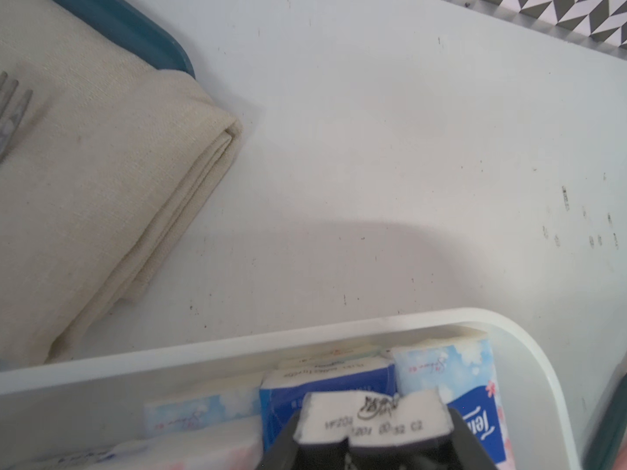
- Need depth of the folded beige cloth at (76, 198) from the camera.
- 0.156 meters
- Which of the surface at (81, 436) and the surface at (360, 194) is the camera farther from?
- The surface at (360, 194)
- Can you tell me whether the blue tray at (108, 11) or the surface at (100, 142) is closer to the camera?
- The surface at (100, 142)
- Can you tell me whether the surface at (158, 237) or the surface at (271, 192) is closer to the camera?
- The surface at (158, 237)
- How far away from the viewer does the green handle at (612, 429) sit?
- 0.185 meters
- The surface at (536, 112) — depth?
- 0.250 meters
